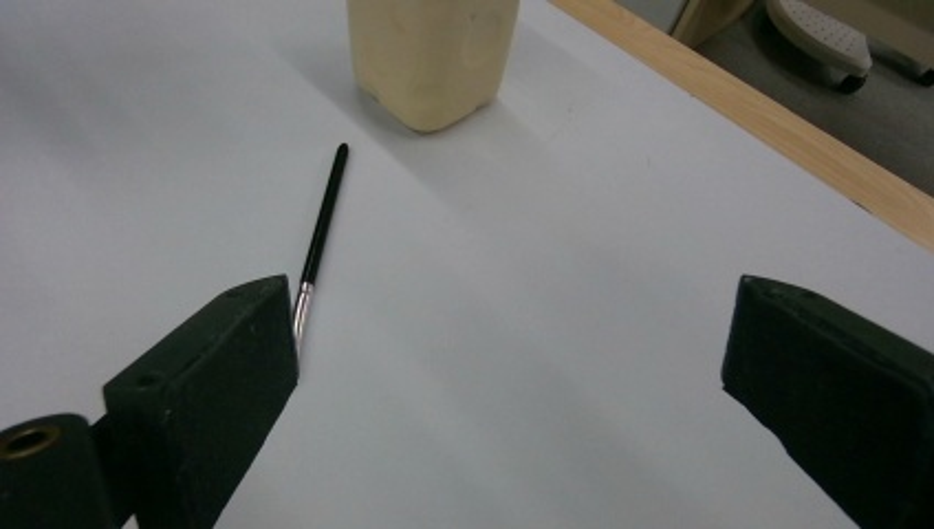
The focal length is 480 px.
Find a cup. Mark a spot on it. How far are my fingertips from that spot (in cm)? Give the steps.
Where the fingertips would meet: at (503, 300), depth ~ 11.2 cm
Cup: at (432, 56), depth ~ 26.2 cm
Ahead = object depth - fingertip depth = 26.2 - 11.2 = 15.0 cm
Right of the fingertips ~ -2.7 cm
Down from the fingertips ~ -12.3 cm
Total distance = sqrt(ahead**2 + right**2 + down**2) = sqrt(15.0**2 + (-2.7)**2 + (-12.3)**2) = 19.6 cm
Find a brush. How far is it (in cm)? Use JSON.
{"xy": [322, 225], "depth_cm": 26.2}
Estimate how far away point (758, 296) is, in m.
0.082
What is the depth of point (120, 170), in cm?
26.8
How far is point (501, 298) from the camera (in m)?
0.258
